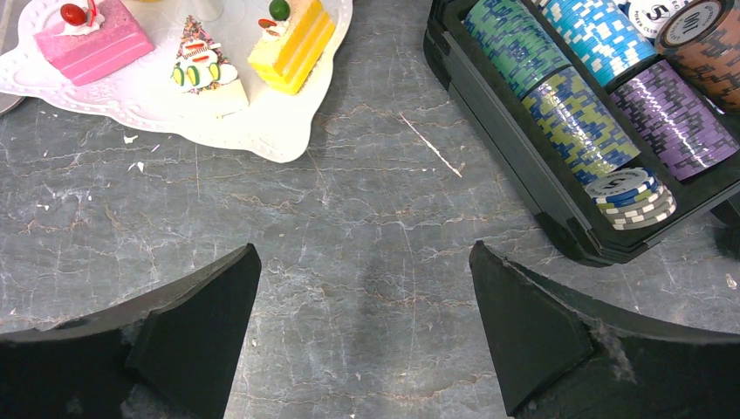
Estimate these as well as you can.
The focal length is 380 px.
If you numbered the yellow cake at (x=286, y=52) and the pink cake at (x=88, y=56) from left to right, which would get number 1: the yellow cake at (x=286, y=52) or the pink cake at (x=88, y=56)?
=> the pink cake
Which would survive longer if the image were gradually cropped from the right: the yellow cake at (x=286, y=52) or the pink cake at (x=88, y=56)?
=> the pink cake
